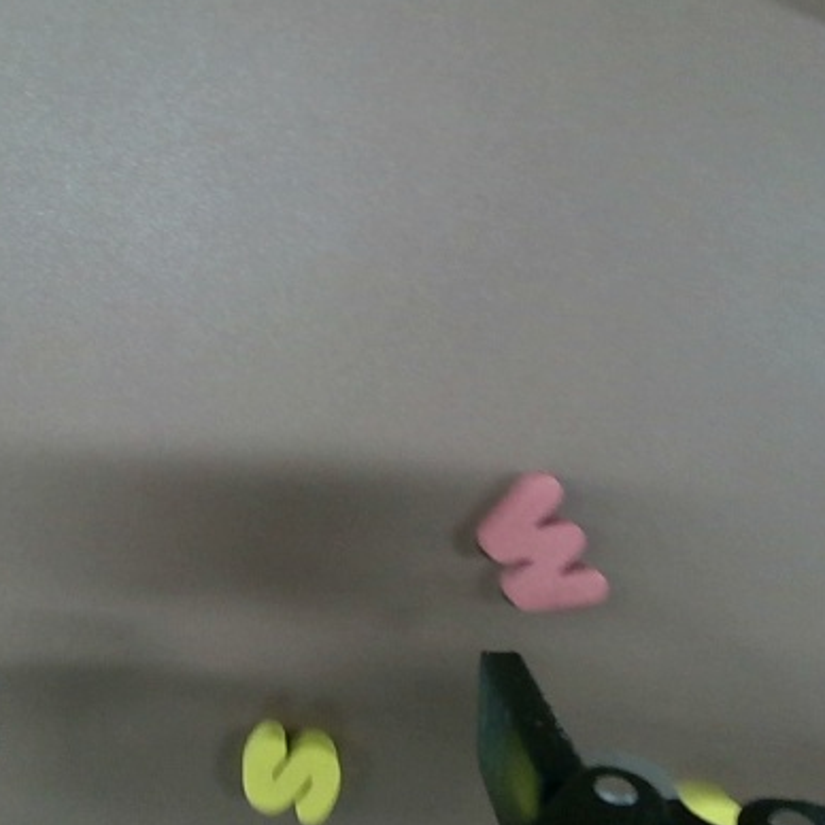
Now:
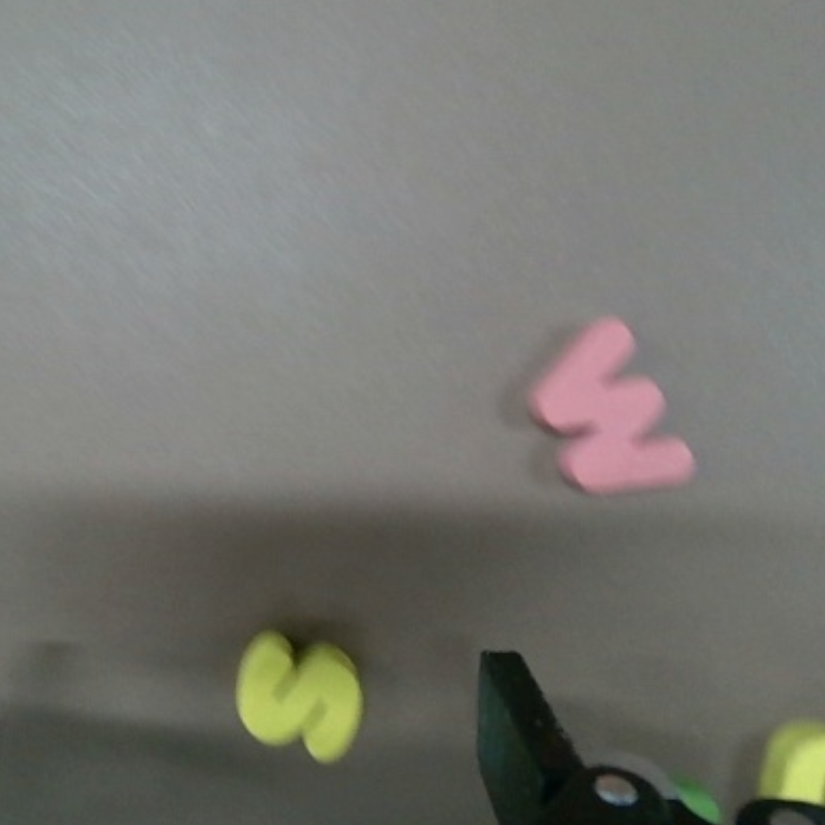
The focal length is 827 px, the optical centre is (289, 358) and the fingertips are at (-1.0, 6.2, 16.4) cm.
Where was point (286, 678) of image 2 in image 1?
[281, 759]
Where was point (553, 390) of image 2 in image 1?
[497, 529]
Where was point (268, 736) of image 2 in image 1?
[265, 807]
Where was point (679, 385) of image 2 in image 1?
[597, 529]
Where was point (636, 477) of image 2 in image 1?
[562, 600]
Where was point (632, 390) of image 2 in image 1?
[561, 531]
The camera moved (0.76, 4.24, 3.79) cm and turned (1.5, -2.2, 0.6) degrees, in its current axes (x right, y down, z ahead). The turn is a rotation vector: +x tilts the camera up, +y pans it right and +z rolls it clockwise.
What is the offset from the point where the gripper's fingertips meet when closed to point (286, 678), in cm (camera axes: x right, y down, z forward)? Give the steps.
In image 1: (281, 759)
Lens distortion: small
Corrected for the turn = (281, 759) rotated by (-1.5, 2.2, -0.6) degrees = (317, 786)
Parallax in y = 786 - 678 = 108 px
Pixels from centre = 786 - 358 = 428 px
Depth = (focal length * move down - pixels from centre * move ahead) / parallax = (827 * 4.24 - 428 * 3.79) / 108 = (3506.48 - 1622.12) / 108 = 1884.36 / 108 = 17.4 cm
Right of the camera = (x - centre x) * depth / focal length = (286 - 289) * 17.4 / 827 = -0.1 cm
Down from the camera = (y - centre y) * depth / focal length = (678 - 358) * 17.4 / 827 = 6.7 cm
From the fingertips = (right, down, depth) - fingertips = (-0.1, 6.7, 17.4) - (-1.0, 6.2, 16.4) = (0.9, 0.5, 1.0) cm
Would the fingertips close on that exact spot? maybe
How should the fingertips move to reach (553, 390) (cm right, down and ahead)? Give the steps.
In image 1: (497, 529)
Lens distortion: small
Corrected for the turn = (497, 529) rotated by (-1.5, 2.2, -0.6) degrees = (534, 551)
Parallax in y = 551 - 390 = 161 px
Pixels from centre = 551 - 358 = 193 px
Depth = (focal length * move down - pixels from centre * move ahead) / parallax = (827 * 4.24 - 193 * 3.79) / 161 = (3506.48 - 731.47) / 161 = 2775.01 / 161 = 17.2 cm
Right of the camera = (x - centre x) * depth / focal length = (553 - 289) * 17.2 / 827 = 5.5 cm
Down from the camera = (y - centre y) * depth / focal length = (390 - 358) * 17.2 / 827 = 0.7 cm
From the fingertips = (right, down, depth) - fingertips = (5.5, 0.7, 17.2) - (-1.0, 6.2, 16.4) = (6.5, -5.5, 0.8) cm
Would the fingertips close on that exact spot? no
